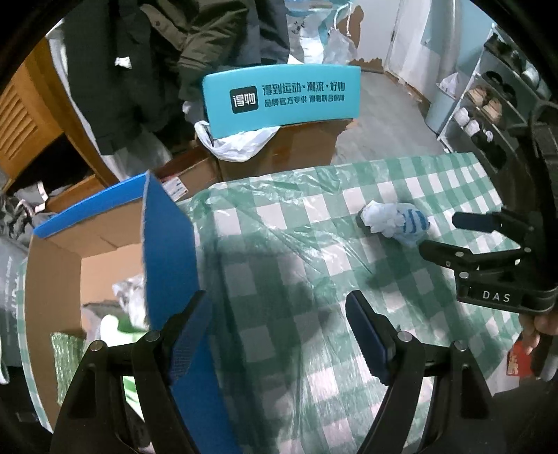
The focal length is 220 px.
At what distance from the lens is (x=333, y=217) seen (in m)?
0.266

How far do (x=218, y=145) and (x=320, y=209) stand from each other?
0.868ft

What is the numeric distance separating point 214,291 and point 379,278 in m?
0.196

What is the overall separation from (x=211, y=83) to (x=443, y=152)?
1208mm

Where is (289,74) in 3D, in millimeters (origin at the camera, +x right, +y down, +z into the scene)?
(22, -311, 328)

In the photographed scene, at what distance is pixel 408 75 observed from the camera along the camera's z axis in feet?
3.458

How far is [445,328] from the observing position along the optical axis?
0.681 feet

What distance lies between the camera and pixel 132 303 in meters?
0.162

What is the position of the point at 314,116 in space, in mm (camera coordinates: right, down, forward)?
(81, -259, 411)

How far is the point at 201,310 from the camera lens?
99 millimetres

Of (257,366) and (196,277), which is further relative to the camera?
(196,277)

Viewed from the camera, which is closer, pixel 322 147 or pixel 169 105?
pixel 169 105

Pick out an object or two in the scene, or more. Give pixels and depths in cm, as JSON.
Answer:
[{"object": "counter", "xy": [314, 279], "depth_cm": 23.5}]

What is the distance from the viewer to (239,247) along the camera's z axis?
0.775 ft

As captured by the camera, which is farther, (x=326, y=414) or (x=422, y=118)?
(x=422, y=118)

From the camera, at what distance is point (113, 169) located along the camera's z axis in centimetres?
47.8

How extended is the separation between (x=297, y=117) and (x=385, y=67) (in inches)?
63.28

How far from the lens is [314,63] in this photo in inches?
13.87
